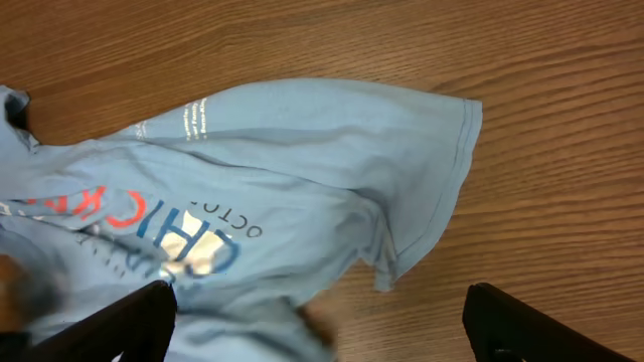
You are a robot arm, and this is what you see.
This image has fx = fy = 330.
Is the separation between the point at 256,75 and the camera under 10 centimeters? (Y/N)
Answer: N
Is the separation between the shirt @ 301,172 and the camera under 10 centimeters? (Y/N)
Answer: N
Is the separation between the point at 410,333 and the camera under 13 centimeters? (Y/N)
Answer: N
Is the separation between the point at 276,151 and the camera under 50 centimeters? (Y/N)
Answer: Y
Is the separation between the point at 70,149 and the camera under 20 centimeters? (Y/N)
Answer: N
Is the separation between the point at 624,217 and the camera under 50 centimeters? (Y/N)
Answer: Y
